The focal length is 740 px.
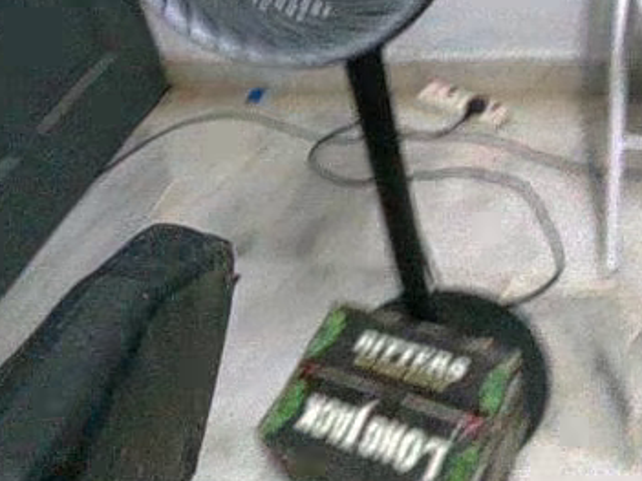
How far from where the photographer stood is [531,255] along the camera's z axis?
106.8 cm

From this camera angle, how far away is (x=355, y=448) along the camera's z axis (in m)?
0.765

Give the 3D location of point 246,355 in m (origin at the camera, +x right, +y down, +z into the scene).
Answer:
(-0.101, 0.159, 1.059)

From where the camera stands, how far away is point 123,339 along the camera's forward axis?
7.1cm

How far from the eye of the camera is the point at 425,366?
31.34 inches

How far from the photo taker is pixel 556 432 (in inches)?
34.30

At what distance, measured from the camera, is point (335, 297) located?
1097 mm

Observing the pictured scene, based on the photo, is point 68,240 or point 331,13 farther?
point 68,240

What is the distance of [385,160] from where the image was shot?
28.91 inches

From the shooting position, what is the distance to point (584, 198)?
1.122 m

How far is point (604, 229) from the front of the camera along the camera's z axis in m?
1.067

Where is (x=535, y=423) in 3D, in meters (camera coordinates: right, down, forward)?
(0.256, 0.219, 0.874)

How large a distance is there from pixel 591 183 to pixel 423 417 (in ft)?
1.864

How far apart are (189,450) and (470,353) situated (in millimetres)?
726

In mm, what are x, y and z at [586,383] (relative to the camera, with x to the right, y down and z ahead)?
(332, 180, 905)

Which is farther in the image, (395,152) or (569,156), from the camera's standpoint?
(569,156)

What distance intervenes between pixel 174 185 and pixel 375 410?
2.367 feet

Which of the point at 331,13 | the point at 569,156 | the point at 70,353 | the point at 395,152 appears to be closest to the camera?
the point at 70,353

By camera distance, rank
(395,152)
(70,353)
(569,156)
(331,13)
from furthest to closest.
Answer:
1. (569,156)
2. (395,152)
3. (331,13)
4. (70,353)

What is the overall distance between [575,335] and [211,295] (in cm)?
93.7

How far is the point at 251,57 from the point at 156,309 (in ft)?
1.559

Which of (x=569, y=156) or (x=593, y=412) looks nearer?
(x=593, y=412)

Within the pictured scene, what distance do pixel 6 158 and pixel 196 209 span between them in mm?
303
